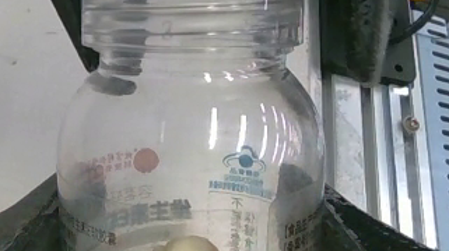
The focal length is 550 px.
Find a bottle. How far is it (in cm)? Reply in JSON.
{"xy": [192, 159], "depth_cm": 8.8}
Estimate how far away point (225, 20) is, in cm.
8.5
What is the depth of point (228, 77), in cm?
8.9
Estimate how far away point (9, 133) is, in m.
0.297
